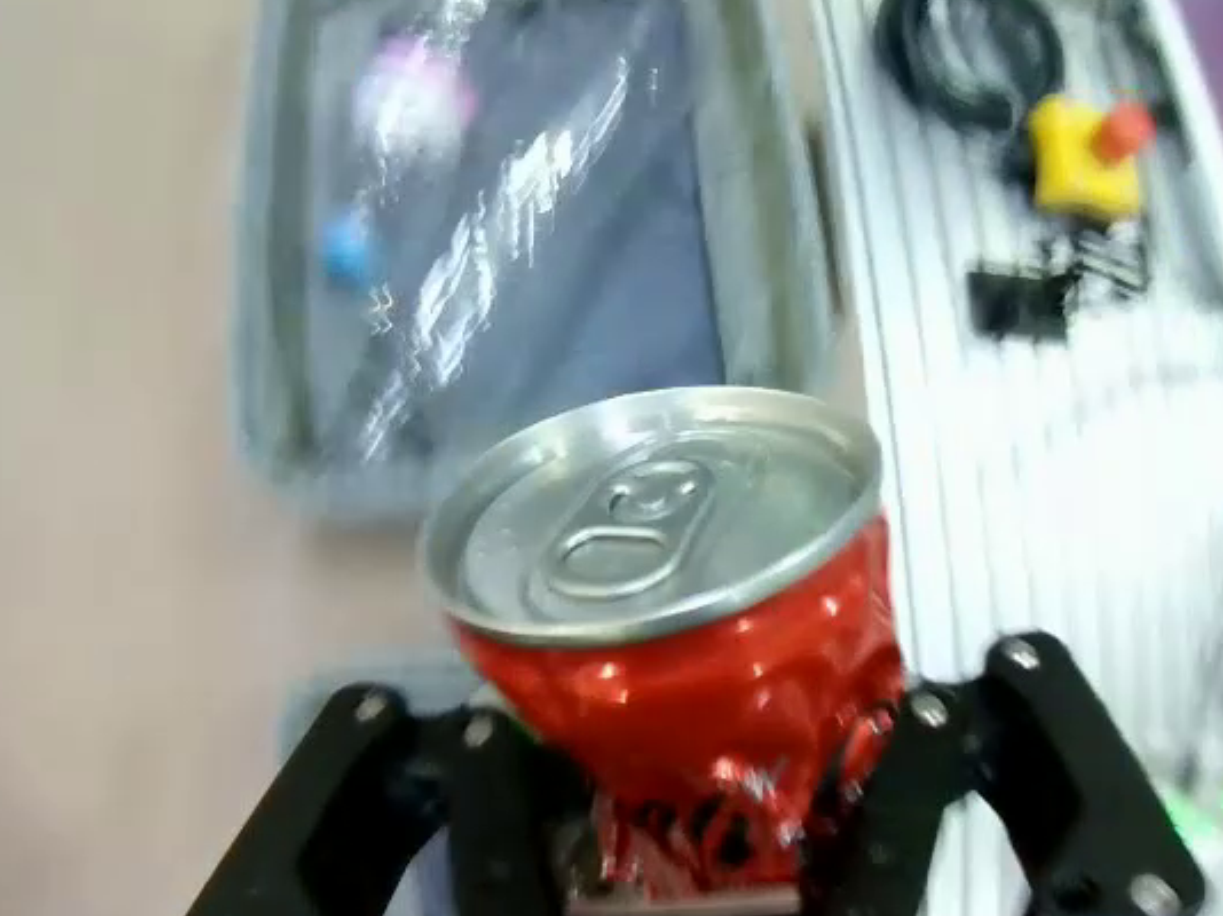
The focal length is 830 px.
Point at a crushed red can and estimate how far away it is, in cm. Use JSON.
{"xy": [656, 564], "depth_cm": 10.8}
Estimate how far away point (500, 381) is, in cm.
35.7
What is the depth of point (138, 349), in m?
0.370
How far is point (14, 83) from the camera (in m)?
0.394
